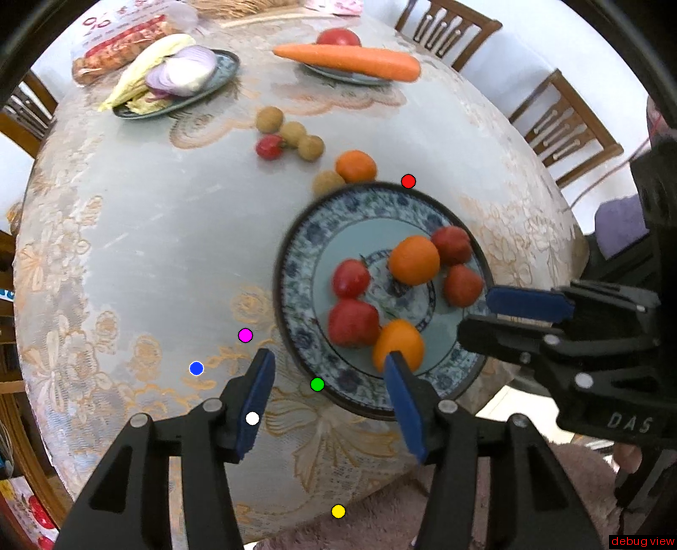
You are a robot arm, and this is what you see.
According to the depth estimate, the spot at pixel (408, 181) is 22.6 centimetres from the camera.
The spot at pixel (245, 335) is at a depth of 16.6 centimetres.
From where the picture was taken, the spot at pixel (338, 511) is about 14.1 centimetres away.
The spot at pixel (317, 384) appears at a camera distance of 14.5 centimetres.
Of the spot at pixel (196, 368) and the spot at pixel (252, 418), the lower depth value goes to the spot at pixel (252, 418).
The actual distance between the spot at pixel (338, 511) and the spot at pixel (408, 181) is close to 29.2 centimetres.
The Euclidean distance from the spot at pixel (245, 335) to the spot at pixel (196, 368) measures 4.3 centimetres.
